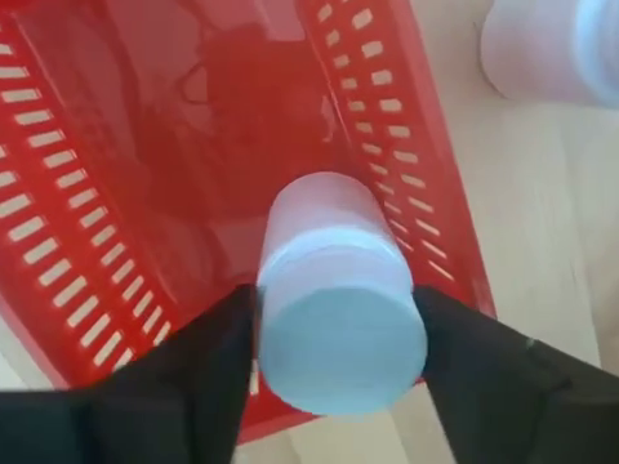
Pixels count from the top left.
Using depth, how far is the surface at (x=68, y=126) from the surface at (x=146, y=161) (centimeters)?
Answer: about 2.7 cm
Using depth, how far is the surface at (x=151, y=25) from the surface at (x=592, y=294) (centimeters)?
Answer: about 19.5 cm
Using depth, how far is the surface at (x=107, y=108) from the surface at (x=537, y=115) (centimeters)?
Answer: about 15.1 cm
